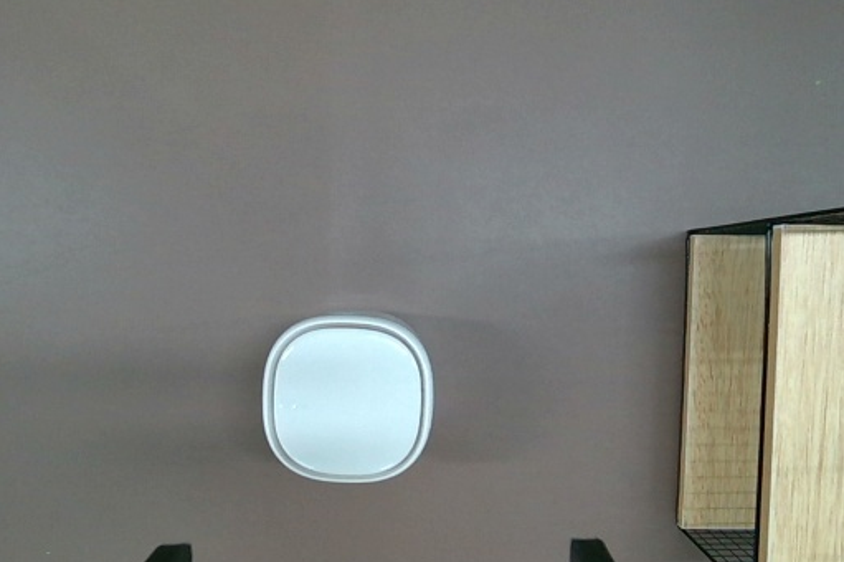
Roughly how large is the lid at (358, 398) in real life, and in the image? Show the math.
Real span: about 13.1 cm
Opposite edges: (263, 398), (431, 398)
Apparent span = 431 - 263 = 168 px
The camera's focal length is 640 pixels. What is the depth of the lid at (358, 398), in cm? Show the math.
Distance from the camera = focal length * real span / apparent span = 640 * 13.1 / 168 = 49.9 cm
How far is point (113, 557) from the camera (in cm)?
64.4
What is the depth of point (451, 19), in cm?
60.5
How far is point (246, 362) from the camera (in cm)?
62.9
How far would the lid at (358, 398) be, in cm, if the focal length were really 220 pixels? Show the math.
Distance from the camera = focal length * real span / apparent span = 220 * 13.1 / 168 = 17.2 cm
